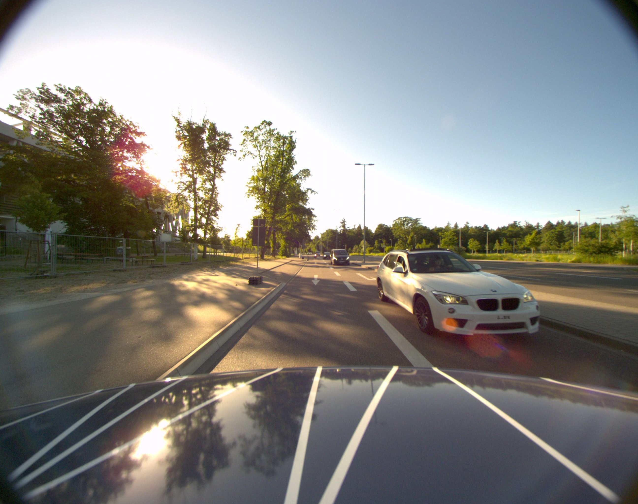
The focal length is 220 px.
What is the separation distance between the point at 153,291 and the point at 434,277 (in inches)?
384

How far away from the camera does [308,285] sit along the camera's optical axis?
11.6 m

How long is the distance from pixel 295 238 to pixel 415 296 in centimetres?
6141

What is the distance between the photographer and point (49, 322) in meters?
4.84

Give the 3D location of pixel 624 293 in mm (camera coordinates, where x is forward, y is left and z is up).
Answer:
(7808, -10592, -1345)

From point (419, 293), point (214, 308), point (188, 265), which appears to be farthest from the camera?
point (188, 265)

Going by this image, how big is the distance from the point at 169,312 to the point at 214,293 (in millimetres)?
2578

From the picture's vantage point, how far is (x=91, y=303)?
6452 millimetres

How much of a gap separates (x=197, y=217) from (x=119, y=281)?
2000 cm

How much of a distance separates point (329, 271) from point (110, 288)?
13.9m

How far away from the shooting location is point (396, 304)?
5.41m

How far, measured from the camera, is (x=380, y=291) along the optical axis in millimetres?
6795

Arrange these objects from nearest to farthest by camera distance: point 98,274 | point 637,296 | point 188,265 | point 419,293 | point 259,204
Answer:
point 419,293
point 637,296
point 98,274
point 188,265
point 259,204

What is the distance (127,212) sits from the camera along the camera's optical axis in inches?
1127

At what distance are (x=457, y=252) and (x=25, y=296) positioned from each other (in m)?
48.2

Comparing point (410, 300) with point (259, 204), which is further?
point (259, 204)

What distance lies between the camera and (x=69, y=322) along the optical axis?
4809 mm

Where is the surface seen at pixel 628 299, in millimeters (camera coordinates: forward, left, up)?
(6914, -9519, -1383)

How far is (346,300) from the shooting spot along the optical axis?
763 cm

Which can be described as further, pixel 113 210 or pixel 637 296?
pixel 113 210

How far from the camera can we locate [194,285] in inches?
395

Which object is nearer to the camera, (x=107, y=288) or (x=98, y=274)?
(x=107, y=288)

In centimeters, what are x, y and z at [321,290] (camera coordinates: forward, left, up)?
(999, -6, -159)
